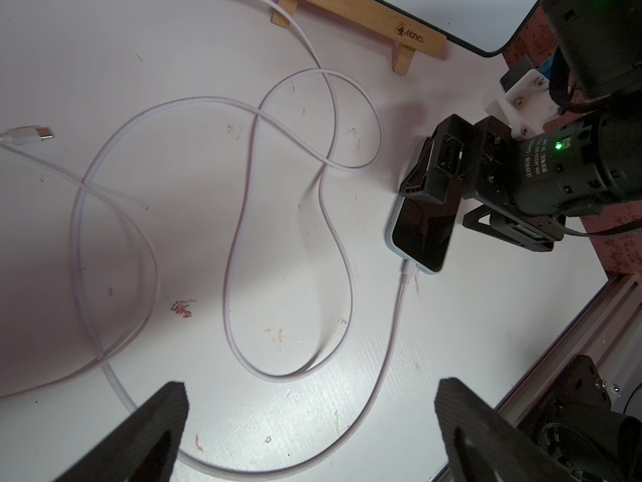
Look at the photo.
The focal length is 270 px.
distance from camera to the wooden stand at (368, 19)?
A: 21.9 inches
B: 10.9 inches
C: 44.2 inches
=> B
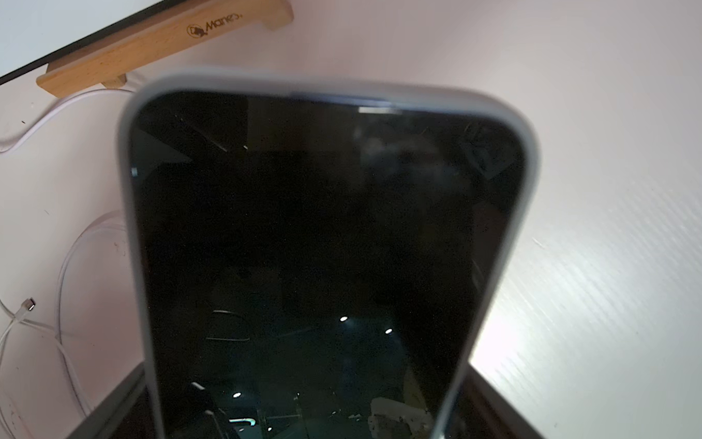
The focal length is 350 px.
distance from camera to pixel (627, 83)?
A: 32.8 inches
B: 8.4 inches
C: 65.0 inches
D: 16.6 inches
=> B
